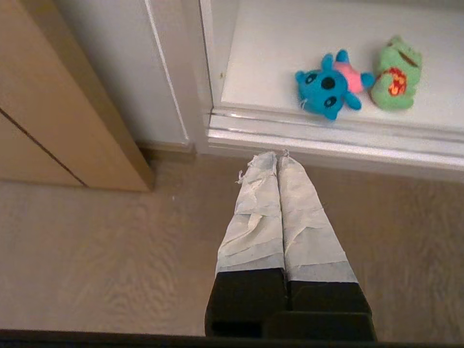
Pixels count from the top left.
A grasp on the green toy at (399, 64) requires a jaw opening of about 10.4 centimeters.
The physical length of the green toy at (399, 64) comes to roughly 16.3 centimeters.
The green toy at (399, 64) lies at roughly 71.9 centimeters from the camera.
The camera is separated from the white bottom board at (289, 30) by 85.4 centimeters.
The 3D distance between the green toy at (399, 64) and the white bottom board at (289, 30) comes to 30.5 centimeters.
